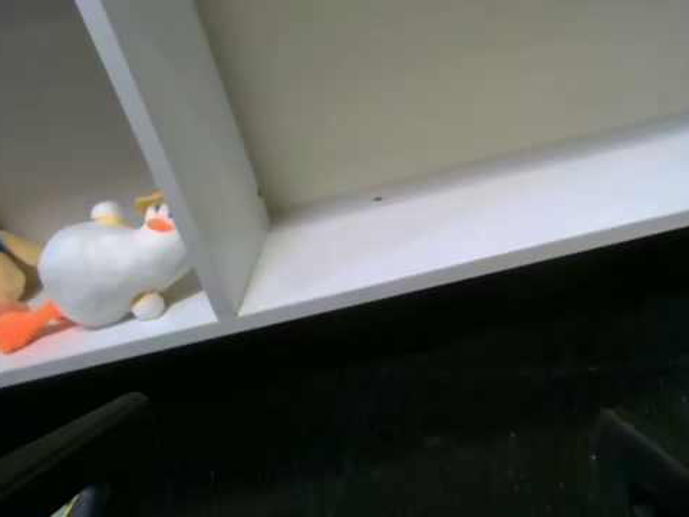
From the lens, the spot at (x=534, y=150) is about 18.7 in away.
Behind the spot at (x=465, y=438), at a greater camera distance, sits the spot at (x=139, y=168), by 6.0 in.
Comparing how far the spot at (x=404, y=309) and the spot at (x=610, y=372) are from the camera, the farther is the spot at (x=404, y=309).
